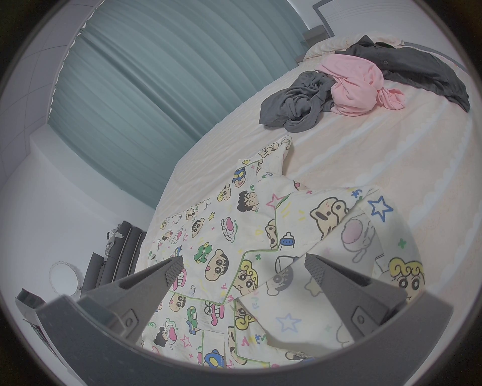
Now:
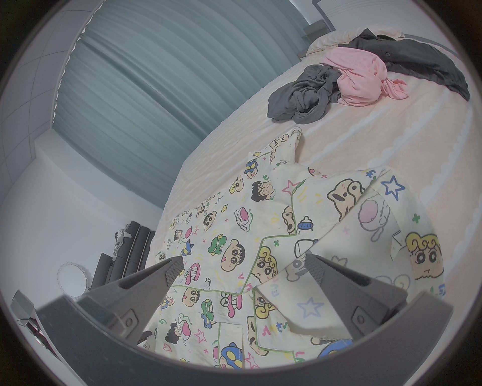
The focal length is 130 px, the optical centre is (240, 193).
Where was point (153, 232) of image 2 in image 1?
[144, 233]
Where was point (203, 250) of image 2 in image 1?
[190, 257]
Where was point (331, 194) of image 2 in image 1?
[314, 212]
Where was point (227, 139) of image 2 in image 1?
[219, 143]
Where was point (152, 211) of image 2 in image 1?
[144, 211]
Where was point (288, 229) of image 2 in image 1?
[271, 243]
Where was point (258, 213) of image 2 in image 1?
[243, 225]
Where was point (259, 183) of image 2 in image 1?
[246, 193]
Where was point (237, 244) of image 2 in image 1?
[221, 254]
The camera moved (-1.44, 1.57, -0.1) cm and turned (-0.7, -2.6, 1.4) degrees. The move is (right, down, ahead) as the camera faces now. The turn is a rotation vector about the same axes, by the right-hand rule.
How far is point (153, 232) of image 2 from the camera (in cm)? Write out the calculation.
Match in image 1: (144, 233)
Lens distortion: too large to triangulate
Depth by eye ~ 185.3 cm
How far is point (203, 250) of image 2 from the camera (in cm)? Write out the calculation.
Match in image 1: (190, 257)
Lens distortion: too large to triangulate
Depth by eye ~ 26.6 cm
